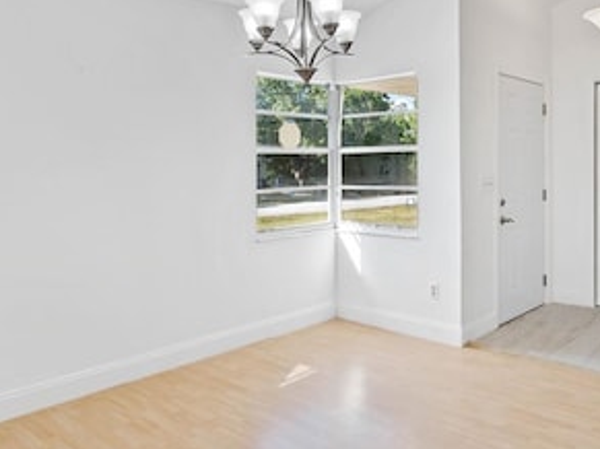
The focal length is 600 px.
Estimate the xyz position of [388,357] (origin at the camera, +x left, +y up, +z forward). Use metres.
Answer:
(-0.65, -0.93, 4.35)

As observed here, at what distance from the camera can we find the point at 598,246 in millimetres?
5266

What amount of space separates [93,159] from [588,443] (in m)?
3.21

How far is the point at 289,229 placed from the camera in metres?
5.01

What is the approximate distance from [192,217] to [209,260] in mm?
349

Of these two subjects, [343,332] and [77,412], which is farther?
[343,332]

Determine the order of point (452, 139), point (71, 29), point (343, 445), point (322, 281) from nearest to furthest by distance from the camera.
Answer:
point (343, 445), point (71, 29), point (452, 139), point (322, 281)

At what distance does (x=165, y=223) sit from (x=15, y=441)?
1509mm

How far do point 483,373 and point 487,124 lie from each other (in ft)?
6.27

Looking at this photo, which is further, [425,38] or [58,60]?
[425,38]

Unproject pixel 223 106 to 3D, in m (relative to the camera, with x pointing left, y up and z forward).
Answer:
(0.55, 0.89, 4.44)

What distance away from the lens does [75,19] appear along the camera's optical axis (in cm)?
365

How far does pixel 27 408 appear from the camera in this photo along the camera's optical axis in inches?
146

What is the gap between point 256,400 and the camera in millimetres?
3713

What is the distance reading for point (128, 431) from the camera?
3.40m

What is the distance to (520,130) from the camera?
5.04 metres

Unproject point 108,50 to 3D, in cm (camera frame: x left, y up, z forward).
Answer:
(119, 111, 381)

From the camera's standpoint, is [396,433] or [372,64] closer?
[396,433]

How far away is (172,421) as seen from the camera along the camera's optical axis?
3.49 m

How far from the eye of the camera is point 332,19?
2.59 meters

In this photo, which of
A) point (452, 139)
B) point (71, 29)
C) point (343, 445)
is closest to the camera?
point (343, 445)

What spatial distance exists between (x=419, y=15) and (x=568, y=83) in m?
1.81

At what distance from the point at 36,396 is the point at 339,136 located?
117 inches
